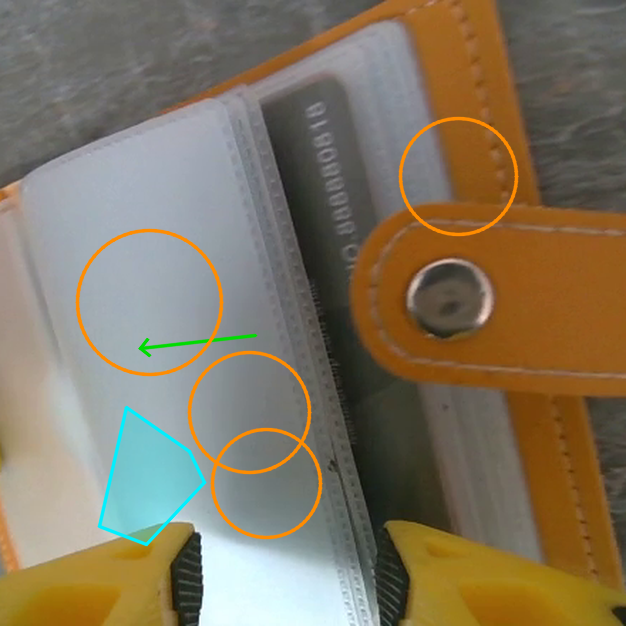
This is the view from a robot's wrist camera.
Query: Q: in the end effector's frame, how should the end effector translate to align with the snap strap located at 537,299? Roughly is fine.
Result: Right by 1 inch, up by 2 inches
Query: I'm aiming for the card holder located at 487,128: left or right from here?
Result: Right
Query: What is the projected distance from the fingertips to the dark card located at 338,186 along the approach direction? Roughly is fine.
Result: Approx. 1 inch
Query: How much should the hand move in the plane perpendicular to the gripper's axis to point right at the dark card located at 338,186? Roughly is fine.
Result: Right by 0 inches, up by 2 inches
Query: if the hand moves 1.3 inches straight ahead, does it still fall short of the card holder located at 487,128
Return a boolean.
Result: False
